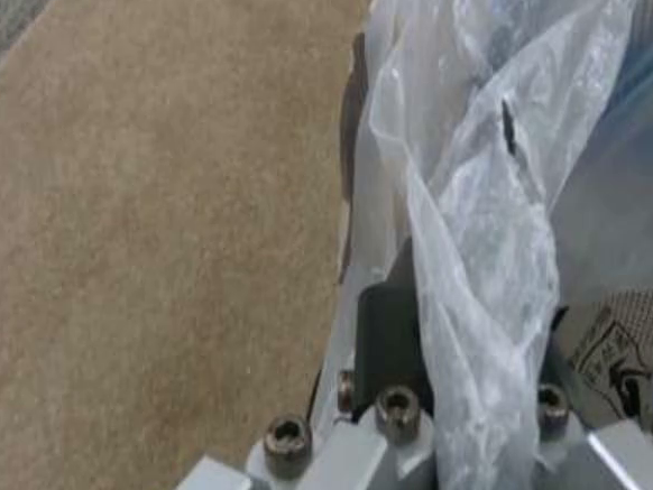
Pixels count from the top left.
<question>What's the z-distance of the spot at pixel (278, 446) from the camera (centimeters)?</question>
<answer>The depth is 10 cm.</answer>
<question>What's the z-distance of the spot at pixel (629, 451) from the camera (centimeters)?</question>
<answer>The depth is 8 cm.</answer>
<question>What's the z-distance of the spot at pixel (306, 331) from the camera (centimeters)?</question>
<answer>The depth is 40 cm.</answer>
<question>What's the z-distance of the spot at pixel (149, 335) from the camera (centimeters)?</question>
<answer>The depth is 41 cm.</answer>
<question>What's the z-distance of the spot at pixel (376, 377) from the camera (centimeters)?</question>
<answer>The depth is 11 cm.</answer>
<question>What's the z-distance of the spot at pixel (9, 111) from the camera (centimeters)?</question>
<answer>The depth is 52 cm.</answer>
